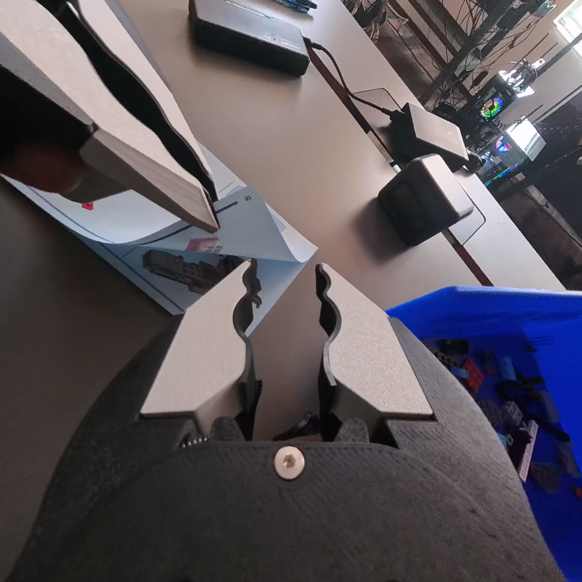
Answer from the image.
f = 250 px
- From the camera, how far is pixel <290, 290> (centimeters)? A rough figure will do.
- 21 cm from the camera.
- From the camera, how far is pixel <160, 513> (centimeters)? A rough figure will do.
- 4 cm from the camera.
- From the camera, how far is pixel <397, 403> (centimeters)? A rough figure will do.
- 7 cm from the camera.
- From the camera, how far is pixel <133, 380> (centimeters)? A rough figure will do.
- 7 cm from the camera.
- From the camera, how far is pixel <568, 481> (centimeters)? A rough figure will do.
- 26 cm from the camera.
- From the camera, how far is pixel <254, 76> (centimeters)? A rough figure will do.
- 28 cm from the camera.
